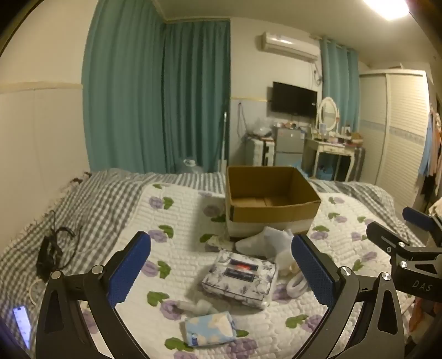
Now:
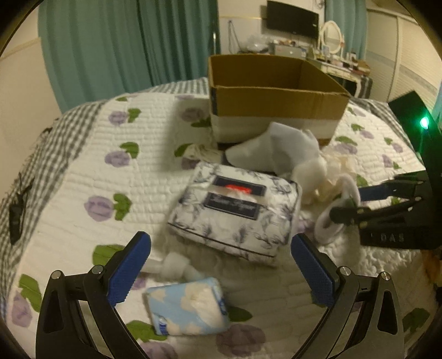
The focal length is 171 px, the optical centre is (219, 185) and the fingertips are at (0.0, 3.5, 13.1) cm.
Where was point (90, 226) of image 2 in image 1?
[142, 277]
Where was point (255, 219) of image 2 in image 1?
[252, 282]
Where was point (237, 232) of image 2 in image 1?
[242, 288]
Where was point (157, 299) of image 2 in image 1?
[192, 323]
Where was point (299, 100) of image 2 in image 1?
[284, 211]
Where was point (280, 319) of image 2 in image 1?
[266, 335]
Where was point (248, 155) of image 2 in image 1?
[249, 246]
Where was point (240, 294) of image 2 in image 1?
[241, 323]
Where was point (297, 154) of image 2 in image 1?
[279, 246]
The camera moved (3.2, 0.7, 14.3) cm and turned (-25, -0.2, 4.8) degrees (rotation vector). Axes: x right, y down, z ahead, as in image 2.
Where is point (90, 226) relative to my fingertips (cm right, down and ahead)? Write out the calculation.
Same point in image 1: (142, 277)
Lens distortion: too large to triangulate
Depth by eye ≈ 16.4 cm
Right of the camera ≈ -16.0 cm
Down from the camera ≈ 5.1 cm
Offset = (right, down, depth) - fingertips = (-16.0, 5.1, 16.4) - (0.0, 3.5, 13.1) = (-16.0, 1.6, 3.3) cm
Is that point where the fingertips would close? no
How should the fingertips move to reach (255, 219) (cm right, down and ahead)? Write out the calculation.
Same point in image 1: (252, 282)
Lens distortion: too large to triangulate
Depth by eye ≈ 14.1 cm
Right of the camera ≈ 3.1 cm
Down from the camera ≈ 2.9 cm
Offset = (right, down, depth) - fingertips = (3.1, 2.9, 14.1) - (0.0, 3.5, 13.1) = (3.1, -0.6, 1.0) cm
Is that point where the fingertips would close? maybe
